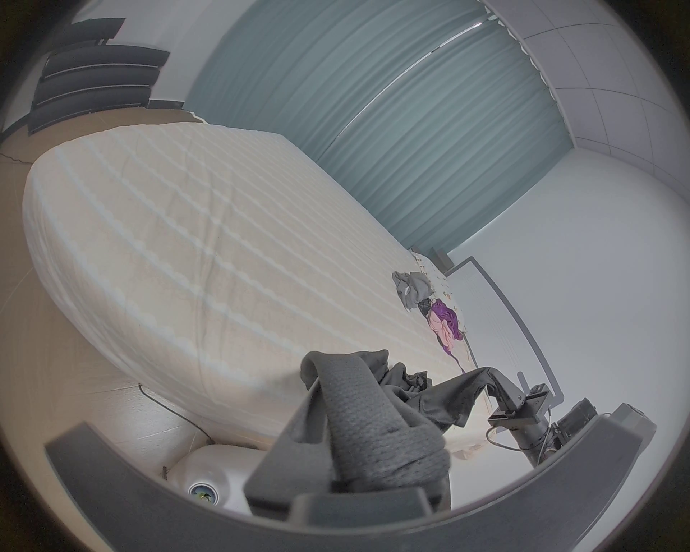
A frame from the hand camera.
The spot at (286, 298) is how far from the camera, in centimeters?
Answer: 34.7 centimeters
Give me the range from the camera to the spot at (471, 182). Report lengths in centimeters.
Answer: 149.7 centimeters
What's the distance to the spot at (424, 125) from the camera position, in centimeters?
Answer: 126.5 centimeters
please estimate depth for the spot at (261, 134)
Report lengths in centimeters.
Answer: 85.6 centimeters
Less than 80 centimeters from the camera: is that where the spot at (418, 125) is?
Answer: No
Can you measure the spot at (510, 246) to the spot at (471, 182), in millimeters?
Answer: 727 millimeters
